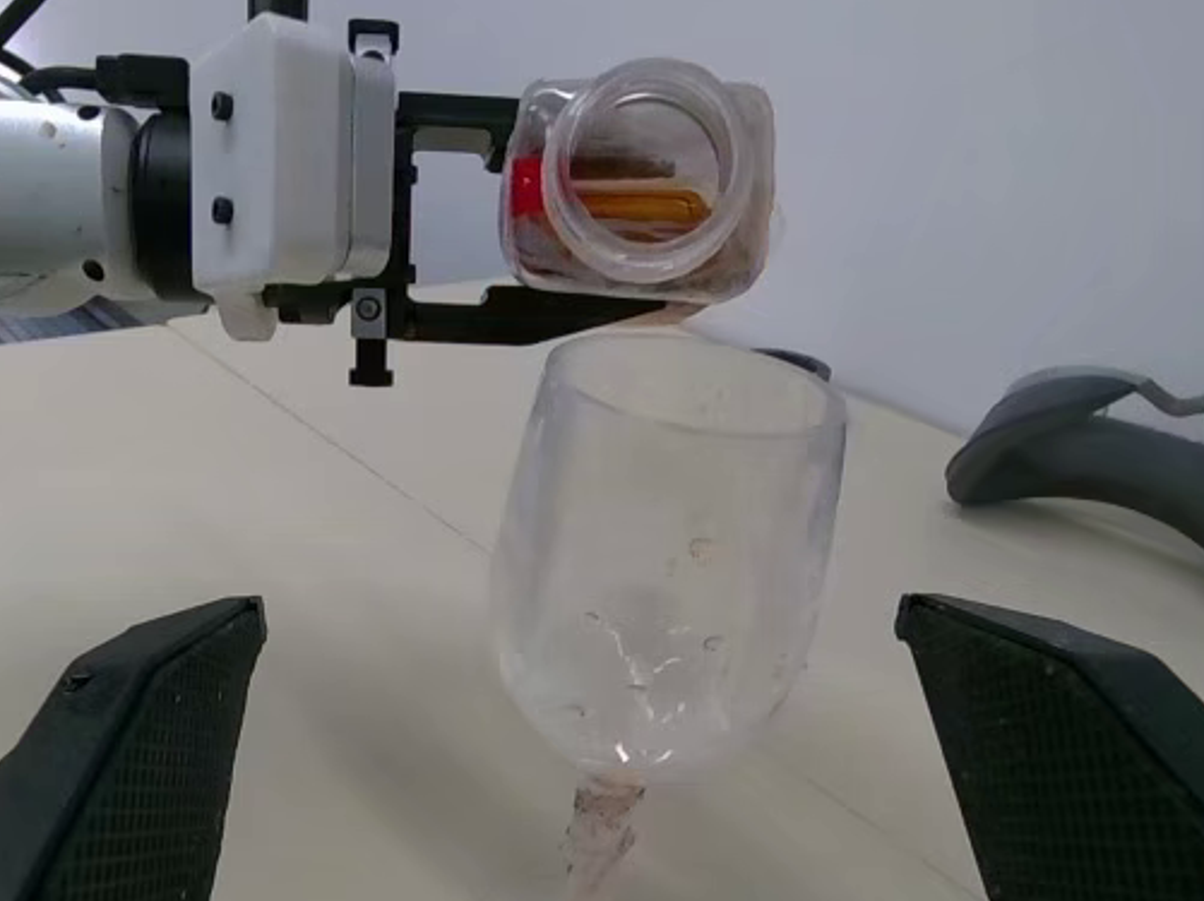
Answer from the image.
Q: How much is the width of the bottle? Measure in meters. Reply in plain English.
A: Something like 0.056 metres.
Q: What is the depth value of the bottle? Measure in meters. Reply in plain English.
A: About 0.195 metres from the camera.
